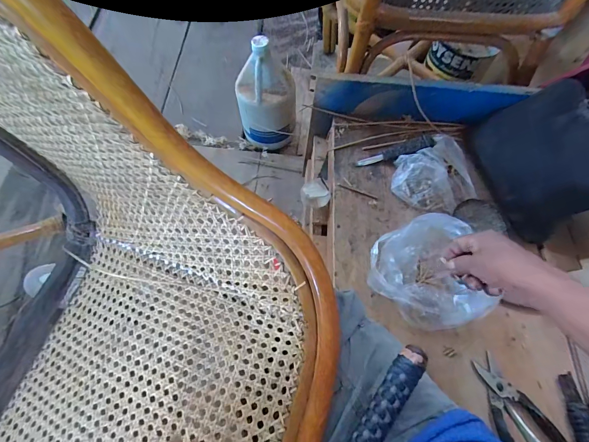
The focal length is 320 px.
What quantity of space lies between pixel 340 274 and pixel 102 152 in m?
0.36

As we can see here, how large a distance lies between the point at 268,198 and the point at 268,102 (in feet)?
0.82

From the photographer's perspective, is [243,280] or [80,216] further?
[80,216]

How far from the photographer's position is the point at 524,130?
507 millimetres

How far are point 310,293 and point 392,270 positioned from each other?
16.6 cm

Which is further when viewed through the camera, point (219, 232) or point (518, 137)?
point (518, 137)

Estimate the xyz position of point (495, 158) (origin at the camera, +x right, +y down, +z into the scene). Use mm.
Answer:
(343, -106, 548)

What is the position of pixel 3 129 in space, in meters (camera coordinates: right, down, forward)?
(-0.346, -0.109, 0.383)

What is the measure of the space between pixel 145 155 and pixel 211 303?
7.41 inches

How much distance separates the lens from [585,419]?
43.8 cm

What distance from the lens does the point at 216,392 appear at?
1.169ft

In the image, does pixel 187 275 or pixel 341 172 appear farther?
pixel 341 172

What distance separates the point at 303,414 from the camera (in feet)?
1.09

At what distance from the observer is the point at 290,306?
368 millimetres

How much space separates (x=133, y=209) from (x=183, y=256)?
0.09 metres

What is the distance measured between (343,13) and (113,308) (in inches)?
27.33

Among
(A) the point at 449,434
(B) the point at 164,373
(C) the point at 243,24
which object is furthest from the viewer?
(C) the point at 243,24

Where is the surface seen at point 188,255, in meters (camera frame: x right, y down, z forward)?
(-0.136, 0.044, 0.414)

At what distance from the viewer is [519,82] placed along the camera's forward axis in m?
0.70

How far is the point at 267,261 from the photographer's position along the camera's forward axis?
0.38 metres

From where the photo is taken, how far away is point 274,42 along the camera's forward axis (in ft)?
3.85

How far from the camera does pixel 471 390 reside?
1.499 feet

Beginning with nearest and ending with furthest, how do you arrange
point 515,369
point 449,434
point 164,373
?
point 449,434 < point 164,373 < point 515,369
